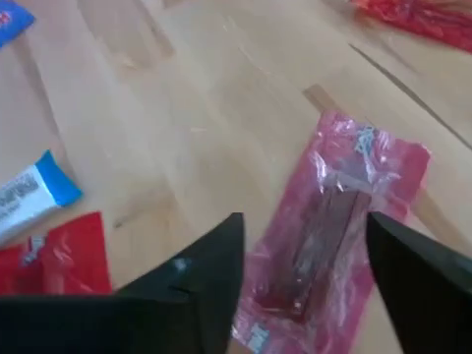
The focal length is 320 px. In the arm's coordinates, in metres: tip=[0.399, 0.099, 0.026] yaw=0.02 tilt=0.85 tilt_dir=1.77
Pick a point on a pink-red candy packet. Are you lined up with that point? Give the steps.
Pink-red candy packet: at (336, 228)
Spot straight below the gripper: (323, 253)
Gap right in the picture ≈ 0.006 m
Gap up in the picture ≈ 0.011 m
Picture right, in the arm's axes = (cos(yaw), sin(yaw)) = (cos(0.02), sin(0.02)) = (1.000, 0.020)
Picture up, in the arm's axes = (-sin(yaw), cos(yaw)) = (-0.020, 1.000)
Move = gap right × picture right + gap up × picture up = 0.006 × (1.000, 0.020) + 0.011 × (-0.020, 1.000) = (0.006, 0.011) m
New position = tip + move = (0.399, 0.099) + (0.006, 0.011) = (0.405, 0.110) m
Length of the move = √(0.006² + 0.011²) = 0.013 m
Lined up (within 0.02 m)? 0.013 < 0.02, so yes
